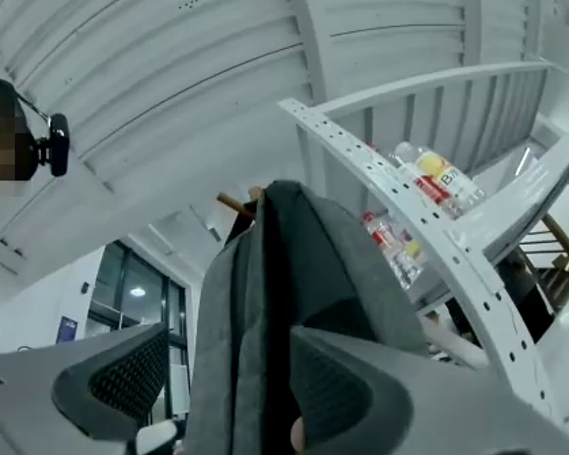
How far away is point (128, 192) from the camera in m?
1.250

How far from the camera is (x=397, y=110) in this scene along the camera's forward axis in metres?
0.534

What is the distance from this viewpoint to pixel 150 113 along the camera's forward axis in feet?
3.230

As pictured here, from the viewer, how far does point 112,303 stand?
96.37 inches

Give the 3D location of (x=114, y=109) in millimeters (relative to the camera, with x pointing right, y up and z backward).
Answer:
(-1009, 746, -869)

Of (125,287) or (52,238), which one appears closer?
(52,238)

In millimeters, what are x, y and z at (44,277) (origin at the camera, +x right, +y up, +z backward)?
(-2691, -652, -1324)

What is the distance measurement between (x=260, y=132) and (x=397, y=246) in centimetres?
122.9

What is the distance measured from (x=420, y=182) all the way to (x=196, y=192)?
1.390 metres

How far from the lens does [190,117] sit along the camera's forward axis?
1112 mm

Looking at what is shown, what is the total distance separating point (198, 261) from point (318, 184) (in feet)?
12.380

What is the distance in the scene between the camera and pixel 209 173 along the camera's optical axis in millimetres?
1392

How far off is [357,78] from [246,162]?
1.045 meters

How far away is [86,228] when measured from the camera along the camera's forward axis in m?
1.258

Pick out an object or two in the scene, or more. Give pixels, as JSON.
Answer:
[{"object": "backpack", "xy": [269, 332]}]

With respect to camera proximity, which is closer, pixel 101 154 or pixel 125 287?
pixel 101 154

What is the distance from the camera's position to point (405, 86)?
463mm

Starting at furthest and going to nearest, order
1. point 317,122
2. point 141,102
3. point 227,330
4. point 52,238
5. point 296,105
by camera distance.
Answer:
1. point 52,238
2. point 141,102
3. point 296,105
4. point 317,122
5. point 227,330
